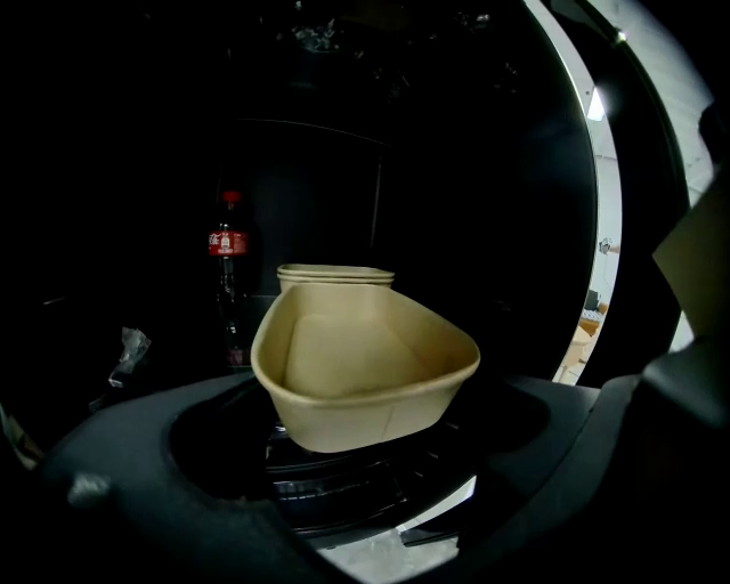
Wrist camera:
What's the camera depth reading for the spot at <221, 196>?
approximately 18.4 centimetres
which is deeper the spot at <354, 309> or the spot at <387, 282>
the spot at <387, 282>
Is the camera more than 9 centimetres away from the spot at <236, 233>? Yes or no?
yes
Estimate how far from the lens the spot at <228, 261> is.
approximately 19.8 centimetres
Judging from the image, how far is the spot at <221, 196> from the spot at <387, 282>?
approximately 27.1 centimetres
